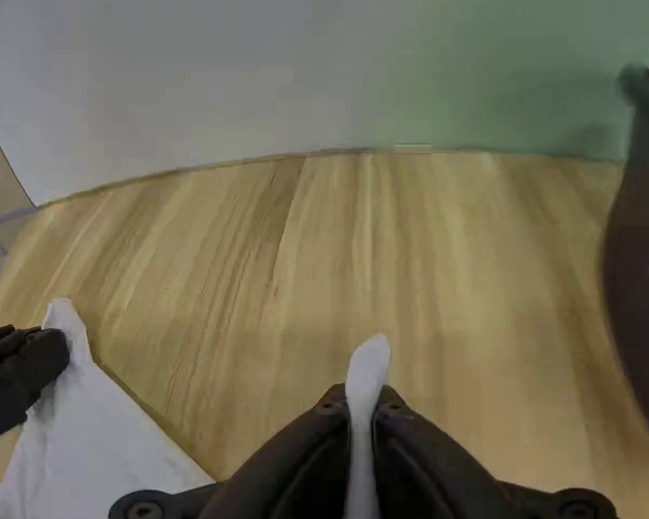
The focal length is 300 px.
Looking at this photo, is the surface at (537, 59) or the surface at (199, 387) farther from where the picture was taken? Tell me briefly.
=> Probably the surface at (537, 59).
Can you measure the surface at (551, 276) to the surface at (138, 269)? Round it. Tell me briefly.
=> About 0.37 m.
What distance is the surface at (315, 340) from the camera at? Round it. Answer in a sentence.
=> Its depth is about 0.20 m.
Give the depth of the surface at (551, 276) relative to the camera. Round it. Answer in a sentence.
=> Its depth is about 0.19 m.
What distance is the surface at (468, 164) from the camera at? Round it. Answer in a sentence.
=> It's 0.29 m away.
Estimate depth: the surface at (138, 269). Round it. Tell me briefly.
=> 0.27 m or so.
